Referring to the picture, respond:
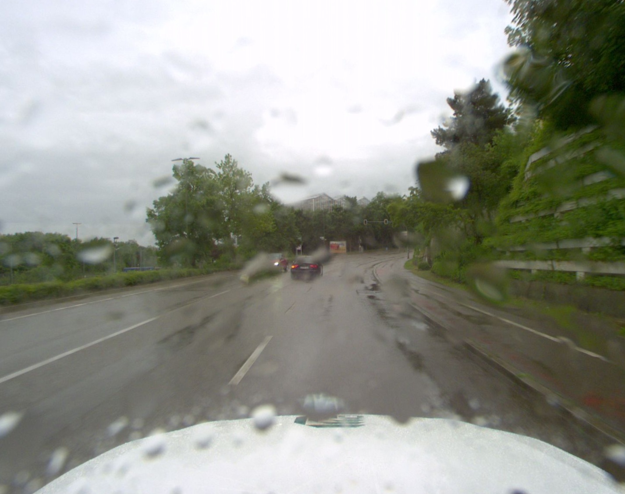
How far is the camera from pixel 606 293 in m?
8.82

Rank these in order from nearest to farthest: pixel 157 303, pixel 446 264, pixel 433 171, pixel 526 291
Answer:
pixel 526 291, pixel 157 303, pixel 446 264, pixel 433 171

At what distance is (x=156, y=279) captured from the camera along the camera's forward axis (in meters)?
22.1

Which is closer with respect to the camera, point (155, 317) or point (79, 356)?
point (79, 356)

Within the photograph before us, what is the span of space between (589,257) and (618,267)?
929 millimetres

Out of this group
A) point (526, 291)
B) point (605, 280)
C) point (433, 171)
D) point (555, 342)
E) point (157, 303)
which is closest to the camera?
point (555, 342)

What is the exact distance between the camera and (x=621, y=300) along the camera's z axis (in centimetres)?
836

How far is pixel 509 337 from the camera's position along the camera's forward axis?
22.3ft

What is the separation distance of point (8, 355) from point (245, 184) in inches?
1227

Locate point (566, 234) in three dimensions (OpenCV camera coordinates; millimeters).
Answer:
(6385, -294, 10493)

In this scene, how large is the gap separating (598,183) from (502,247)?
5146 mm

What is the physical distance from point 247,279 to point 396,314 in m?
15.3

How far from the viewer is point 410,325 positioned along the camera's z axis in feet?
29.0

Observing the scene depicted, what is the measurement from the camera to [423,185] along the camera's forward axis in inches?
953

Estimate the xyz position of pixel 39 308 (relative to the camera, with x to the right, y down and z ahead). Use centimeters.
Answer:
(-761, 171, 1206)

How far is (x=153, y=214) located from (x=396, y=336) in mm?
28428

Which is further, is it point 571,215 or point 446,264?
point 446,264

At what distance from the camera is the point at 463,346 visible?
6.75m

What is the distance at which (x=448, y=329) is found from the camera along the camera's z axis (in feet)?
25.9

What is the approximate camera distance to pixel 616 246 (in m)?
9.02

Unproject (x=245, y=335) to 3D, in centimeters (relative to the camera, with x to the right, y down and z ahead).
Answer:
(-124, 163, 793)

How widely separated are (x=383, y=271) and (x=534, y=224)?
18.0 meters

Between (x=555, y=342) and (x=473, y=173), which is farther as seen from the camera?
(x=473, y=173)
